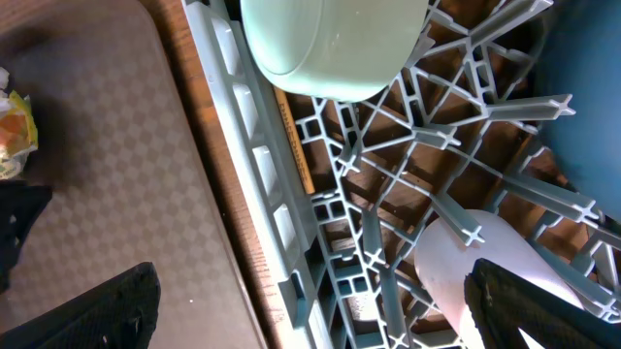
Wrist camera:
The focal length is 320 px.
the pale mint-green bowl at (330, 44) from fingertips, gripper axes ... 1.0 centimeters right / 6.5 centimeters up / 8.6 centimeters forward.
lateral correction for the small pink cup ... Right.
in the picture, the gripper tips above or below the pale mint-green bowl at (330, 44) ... Below.
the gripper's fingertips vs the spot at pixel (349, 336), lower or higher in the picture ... Higher.
